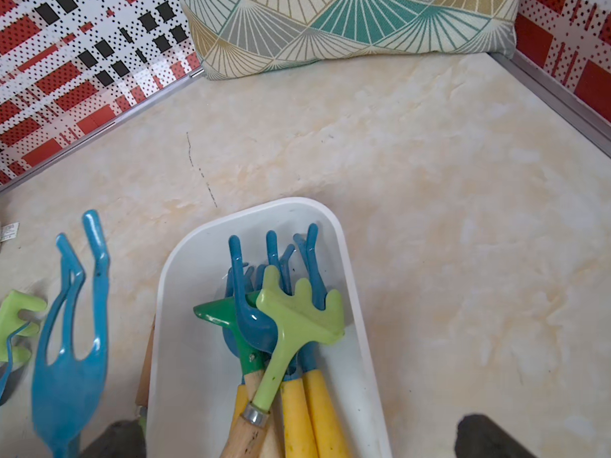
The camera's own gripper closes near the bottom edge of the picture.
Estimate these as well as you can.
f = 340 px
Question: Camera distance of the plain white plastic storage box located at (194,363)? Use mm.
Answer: 294 mm

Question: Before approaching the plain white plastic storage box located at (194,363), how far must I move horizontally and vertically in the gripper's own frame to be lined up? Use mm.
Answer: 91 mm left, 124 mm down

